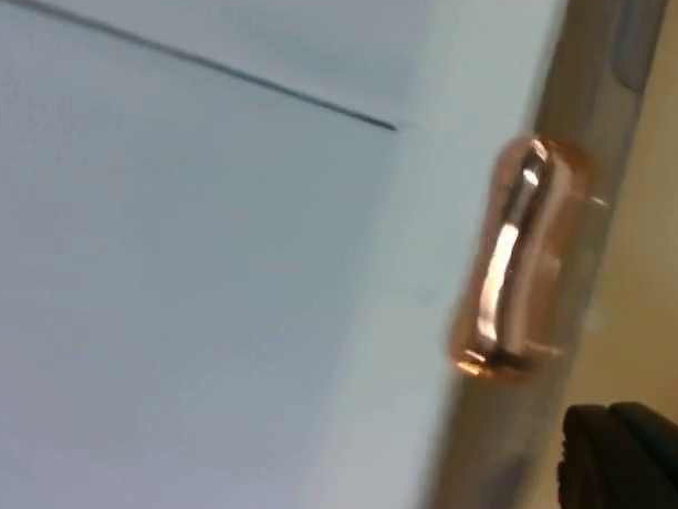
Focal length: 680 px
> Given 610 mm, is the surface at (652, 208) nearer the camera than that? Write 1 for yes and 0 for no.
1
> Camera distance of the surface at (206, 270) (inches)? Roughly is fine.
16 in.
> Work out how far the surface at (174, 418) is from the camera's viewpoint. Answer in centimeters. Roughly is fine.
44 cm.
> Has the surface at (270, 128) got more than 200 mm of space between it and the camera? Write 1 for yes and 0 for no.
1
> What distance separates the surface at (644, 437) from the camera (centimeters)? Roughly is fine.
10 cm.
